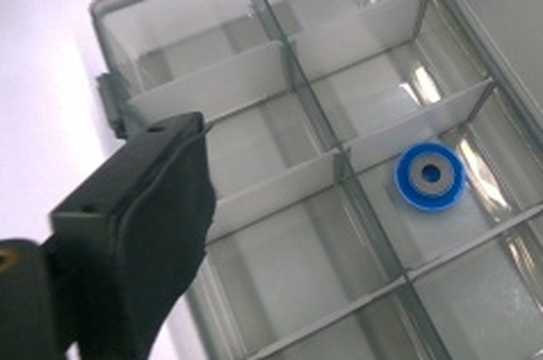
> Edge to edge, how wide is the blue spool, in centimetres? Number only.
2.9
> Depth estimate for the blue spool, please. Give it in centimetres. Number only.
20.9
